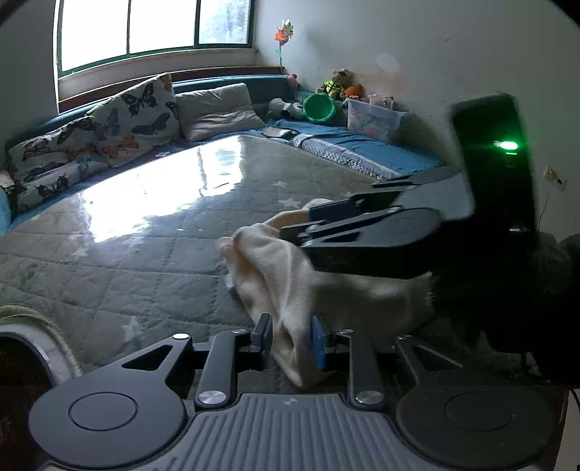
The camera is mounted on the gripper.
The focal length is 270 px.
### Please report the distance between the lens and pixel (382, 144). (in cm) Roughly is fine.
Roughly 160cm from the viewpoint.

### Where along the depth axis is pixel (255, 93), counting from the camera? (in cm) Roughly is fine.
The camera is 189cm from pixel (255, 93).

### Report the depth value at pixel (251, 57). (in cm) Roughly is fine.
234cm.

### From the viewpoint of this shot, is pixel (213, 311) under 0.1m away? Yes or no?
no

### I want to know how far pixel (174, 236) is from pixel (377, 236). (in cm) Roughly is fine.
They're about 22cm apart.

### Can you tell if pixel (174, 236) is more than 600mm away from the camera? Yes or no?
no

